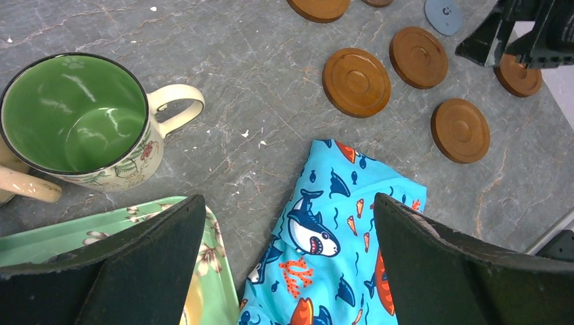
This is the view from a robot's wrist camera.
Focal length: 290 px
Which of right or left would make the claim 'the green-lined mug isn't on the gripper's ___' the truth, judging by the camera view?
Answer: right
Looking at this photo directly, which side of the picture is the green-lined mug on, left or right?
Answer: left
